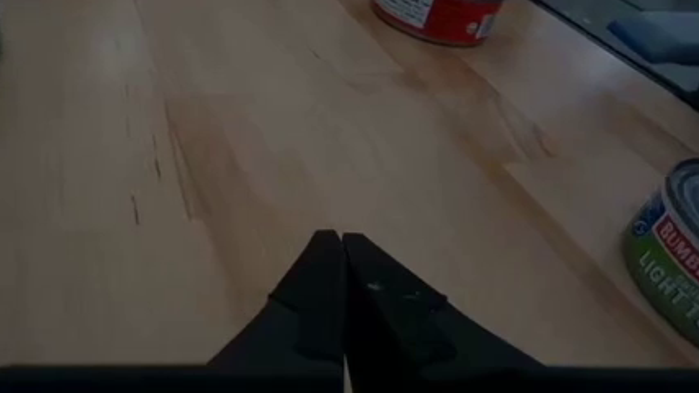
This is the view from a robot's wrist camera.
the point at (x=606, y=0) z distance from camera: 141 in
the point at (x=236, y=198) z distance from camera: 7 in
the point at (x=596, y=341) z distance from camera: 7 in
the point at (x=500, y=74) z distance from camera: 13 in
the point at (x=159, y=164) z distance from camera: 7 in
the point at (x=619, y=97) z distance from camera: 13 in
